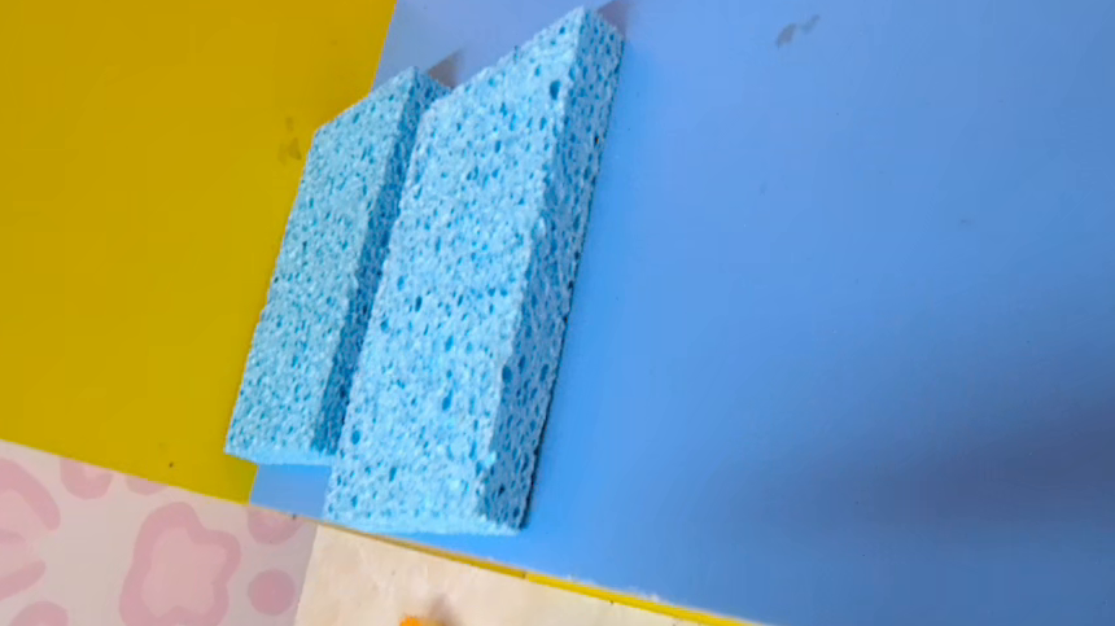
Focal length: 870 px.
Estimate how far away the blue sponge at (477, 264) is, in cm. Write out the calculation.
Real size ≈ 12.2 cm
Edges: (421, 531), (524, 45)
Size in the image = √((524 - 421)² + (531 - 45)²) = 497 px
Depth = focal length · real size / size in the image = 870 · 12.2 / 497 = 21.4 cm
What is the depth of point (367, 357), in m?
0.246
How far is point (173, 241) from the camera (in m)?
0.302
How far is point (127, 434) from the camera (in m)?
0.294
